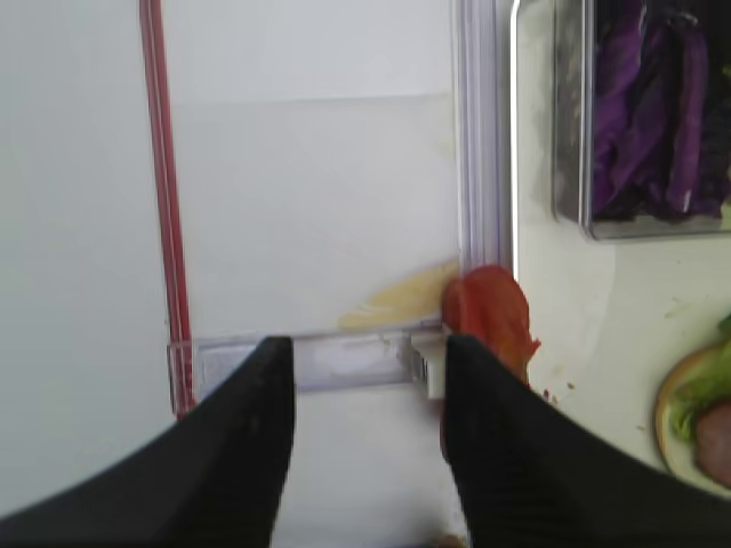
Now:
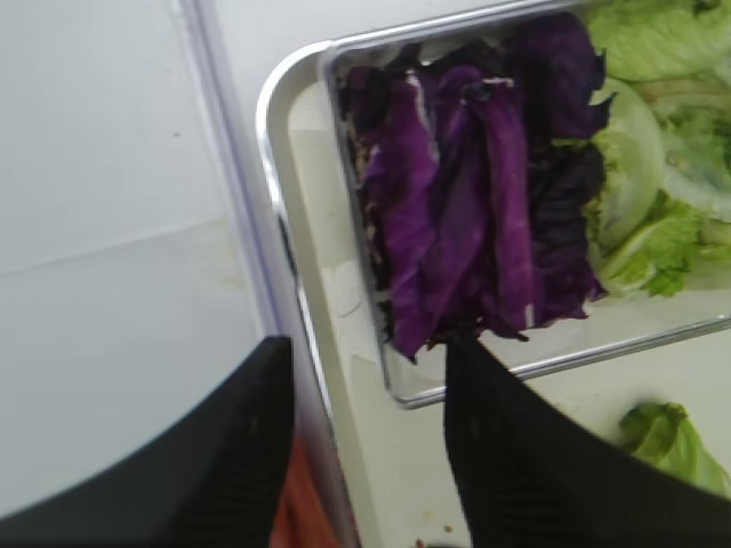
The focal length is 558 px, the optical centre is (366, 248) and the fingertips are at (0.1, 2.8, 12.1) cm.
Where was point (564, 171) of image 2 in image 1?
[724, 97]
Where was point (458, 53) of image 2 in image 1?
out of view
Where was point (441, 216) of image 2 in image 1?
[635, 108]
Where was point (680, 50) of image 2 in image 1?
out of view
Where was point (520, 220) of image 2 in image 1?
[696, 120]
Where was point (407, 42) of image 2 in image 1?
out of view
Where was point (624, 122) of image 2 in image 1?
out of view
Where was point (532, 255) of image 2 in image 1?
[699, 150]
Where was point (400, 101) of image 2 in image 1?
[630, 8]
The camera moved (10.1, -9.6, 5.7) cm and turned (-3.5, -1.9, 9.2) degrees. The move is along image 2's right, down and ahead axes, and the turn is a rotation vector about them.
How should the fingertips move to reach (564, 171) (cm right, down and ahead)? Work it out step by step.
Same point in image 1: (724, 97)
Lens distortion: small
Corrected for the turn = (724, 97) rotated by (3.5, 1.9, -9.2) degrees = (726, -4)
Disparity in y = -4 − 171 = -175 px
Pixels from centre = -4 − 248 = -252 px
Depth = (focal length × move down − pixels from centre × move ahead) ÷ disparity = (558 × (-9.6) − (-252) × 5.7) ÷ (-175) = (-5356.8 − (-1436.4)) ÷ (-175) = -3920.4 ÷ (-175) = 22.4 cm
Right of the camera = (x − centre x) × depth ÷ focal length = (564 − 366) × 22.4 ÷ 558 = 7.9 cm
Down from the camera = (y − centre y) × depth ÷ focal length = (171 − 248) × 22.4 ÷ 558 = -3.1 cm
Offset = (right, down, depth) − fingertips = (7.9, -3.1, 22.4) − (0.1, 2.8, 12.1) = (7.8, -5.9, 10.3) cm
Between the fingers? no
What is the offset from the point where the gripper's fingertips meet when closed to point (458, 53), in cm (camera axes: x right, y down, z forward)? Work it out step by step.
Same point in image 1: out of view, so can't triangulate
Depth ≈ 22.3 cm
Right of the camera = (x − centre x) × depth ÷ focal length = (458 − 366) × 22.3 ÷ 558 = 3.7 cm
Down from the camera = (y − centre y) × depth ÷ focal length = (53 − 248) × 22.3 ÷ 558 = -7.8 cm
Offset = (right, down, depth) − fingertips = (3.7, -7.8, 22.3) − (0.1, 2.8, 12.1) = (3.6, -10.6, 10.2) cm
Between the fingers? no
